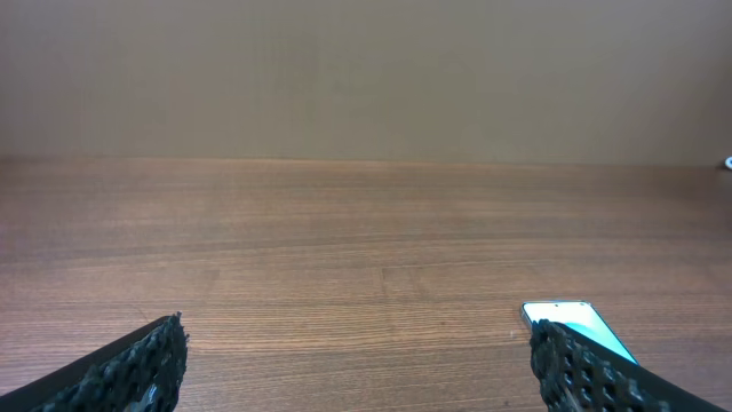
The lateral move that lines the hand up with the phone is 8 inches right.
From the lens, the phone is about 13 inches away.
